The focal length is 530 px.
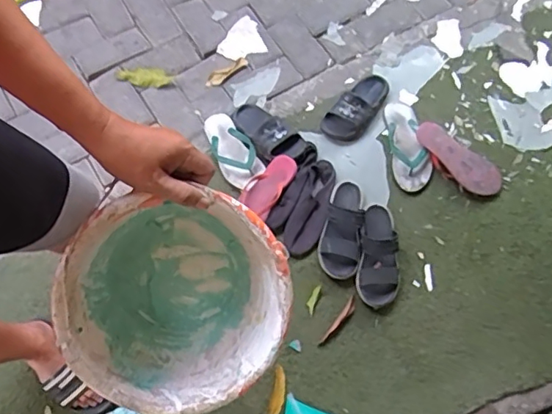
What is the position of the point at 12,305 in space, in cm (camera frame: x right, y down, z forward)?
(-64.7, 24.2, 128.6)

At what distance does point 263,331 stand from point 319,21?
4.115 feet

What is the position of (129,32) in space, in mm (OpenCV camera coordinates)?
(-445, -530, 1604)

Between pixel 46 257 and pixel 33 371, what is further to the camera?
pixel 46 257

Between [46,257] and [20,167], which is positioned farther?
[46,257]

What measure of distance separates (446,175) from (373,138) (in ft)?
0.686

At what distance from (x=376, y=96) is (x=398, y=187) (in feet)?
0.868

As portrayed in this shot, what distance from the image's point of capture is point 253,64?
156.7 cm

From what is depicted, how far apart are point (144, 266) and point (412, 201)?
0.856 metres

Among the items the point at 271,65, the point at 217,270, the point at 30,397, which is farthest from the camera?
the point at 271,65

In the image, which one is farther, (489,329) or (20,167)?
(489,329)

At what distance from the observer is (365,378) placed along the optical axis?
122.1 centimetres

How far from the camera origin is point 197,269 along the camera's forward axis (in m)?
0.705

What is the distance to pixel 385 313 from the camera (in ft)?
4.191

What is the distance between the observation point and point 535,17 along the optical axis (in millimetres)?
1665

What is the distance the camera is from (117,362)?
0.599 metres

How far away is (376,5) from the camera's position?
1661mm

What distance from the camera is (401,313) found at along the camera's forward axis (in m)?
1.278

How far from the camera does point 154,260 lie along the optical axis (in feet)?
2.287

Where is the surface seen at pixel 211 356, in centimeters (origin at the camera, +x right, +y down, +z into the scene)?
(-7.8, 18.1, 64.4)

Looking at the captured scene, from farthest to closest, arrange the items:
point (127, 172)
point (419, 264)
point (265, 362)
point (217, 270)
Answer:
point (419, 264) > point (217, 270) > point (265, 362) > point (127, 172)

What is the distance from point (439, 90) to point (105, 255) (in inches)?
45.43

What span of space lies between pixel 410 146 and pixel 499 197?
0.844ft
